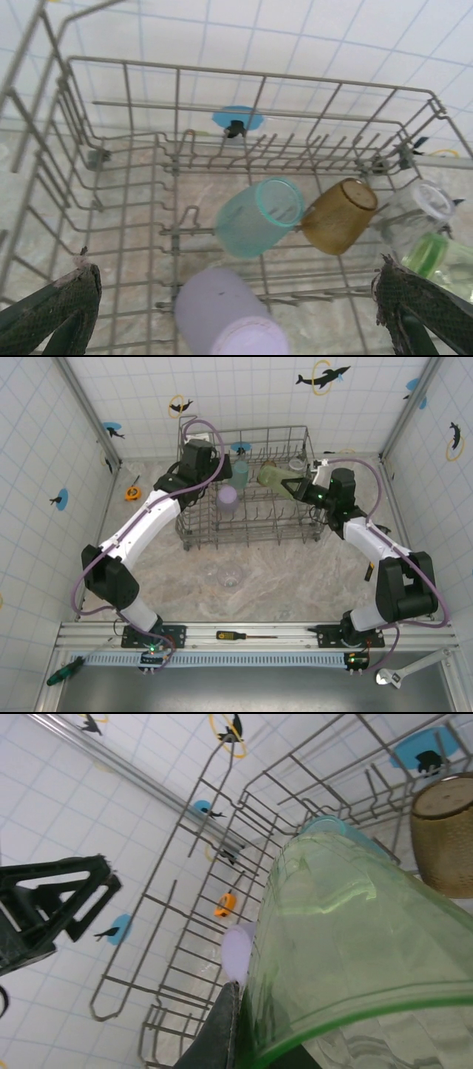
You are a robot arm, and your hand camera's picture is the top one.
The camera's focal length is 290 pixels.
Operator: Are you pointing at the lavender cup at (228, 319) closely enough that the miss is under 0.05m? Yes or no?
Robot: No
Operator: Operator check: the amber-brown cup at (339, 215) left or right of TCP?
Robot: Right
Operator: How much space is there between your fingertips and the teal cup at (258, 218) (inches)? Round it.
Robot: 7in
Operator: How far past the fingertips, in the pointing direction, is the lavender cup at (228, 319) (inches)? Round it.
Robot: 3in
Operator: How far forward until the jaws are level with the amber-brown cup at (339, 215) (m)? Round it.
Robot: 0.21m
